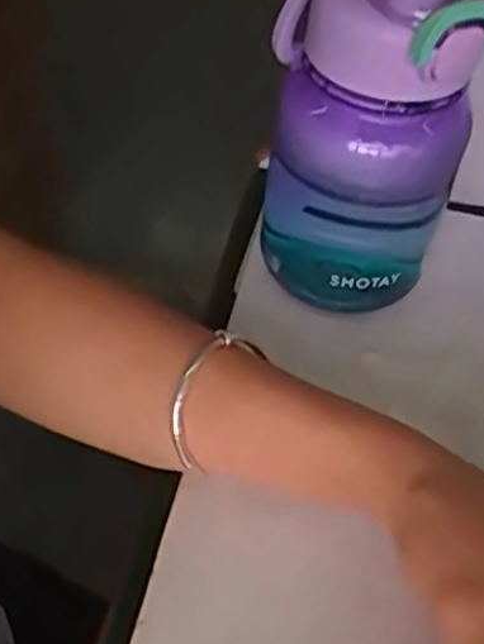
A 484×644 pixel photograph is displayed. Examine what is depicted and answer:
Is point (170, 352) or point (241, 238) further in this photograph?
point (241, 238)

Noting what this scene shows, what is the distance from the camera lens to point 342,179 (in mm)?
362

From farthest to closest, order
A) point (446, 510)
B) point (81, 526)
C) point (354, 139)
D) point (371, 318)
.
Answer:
point (81, 526) > point (371, 318) > point (354, 139) > point (446, 510)

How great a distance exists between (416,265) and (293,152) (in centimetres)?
9.2

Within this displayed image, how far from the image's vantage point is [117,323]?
0.335 meters

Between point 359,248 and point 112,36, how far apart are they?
422mm

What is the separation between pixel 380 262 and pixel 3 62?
0.715 m

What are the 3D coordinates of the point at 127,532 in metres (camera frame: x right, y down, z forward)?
(-0.081, 0.149, 0.554)

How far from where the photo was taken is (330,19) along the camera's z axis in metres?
0.330

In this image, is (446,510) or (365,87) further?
(365,87)

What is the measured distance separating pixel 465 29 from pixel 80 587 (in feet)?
1.458

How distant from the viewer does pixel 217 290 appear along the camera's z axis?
1.436ft

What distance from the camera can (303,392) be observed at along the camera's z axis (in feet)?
0.996

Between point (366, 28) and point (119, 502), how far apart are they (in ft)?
1.200

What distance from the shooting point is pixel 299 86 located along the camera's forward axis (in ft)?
1.162

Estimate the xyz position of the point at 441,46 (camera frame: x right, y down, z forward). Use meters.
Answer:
(0.075, -0.103, 0.305)

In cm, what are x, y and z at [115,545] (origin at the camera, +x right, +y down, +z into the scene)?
(-9.0, 16.0, 55.8)

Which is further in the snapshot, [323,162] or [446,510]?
[323,162]

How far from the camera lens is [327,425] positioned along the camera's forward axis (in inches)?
11.54

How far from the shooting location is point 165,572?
32.8cm

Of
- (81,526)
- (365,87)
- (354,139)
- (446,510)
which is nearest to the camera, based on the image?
(446,510)

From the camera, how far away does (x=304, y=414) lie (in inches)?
11.79

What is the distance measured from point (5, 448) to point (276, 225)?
297mm
